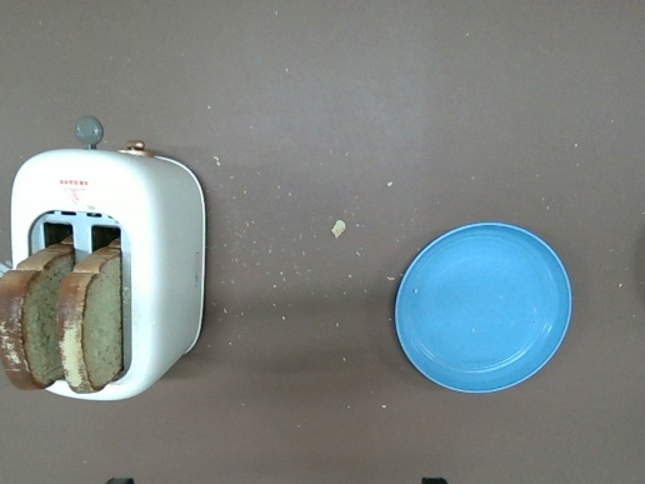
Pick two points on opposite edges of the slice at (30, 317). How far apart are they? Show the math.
Actual size ≈ 10.7 cm
Edge pixels: (23, 388), (37, 251)
Size in the image = √((37 - 23)² + (388 - 251)²) = 138 px
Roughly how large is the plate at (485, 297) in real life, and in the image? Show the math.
Actual size ≈ 19.8 cm
Edge pixels: (395, 307), (570, 307)
Size in the image = 570 - 395 = 175 px
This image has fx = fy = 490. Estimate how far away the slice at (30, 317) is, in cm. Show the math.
Depth = focal length · actual size / size in the image = 490 · 10.7 / 138 = 38.0 cm
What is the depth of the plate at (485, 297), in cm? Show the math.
Depth = focal length · actual size / size in the image = 490 · 19.8 / 175 = 55.4 cm
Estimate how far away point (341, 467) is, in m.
0.623
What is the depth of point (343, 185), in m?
0.544
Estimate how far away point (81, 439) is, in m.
0.629
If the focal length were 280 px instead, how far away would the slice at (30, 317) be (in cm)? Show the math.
Depth = focal length · actual size / size in the image = 280 · 10.7 / 138 = 21.7 cm
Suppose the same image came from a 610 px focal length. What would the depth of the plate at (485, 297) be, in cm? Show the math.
Depth = focal length · actual size / size in the image = 610 · 19.8 / 175 = 69.0 cm
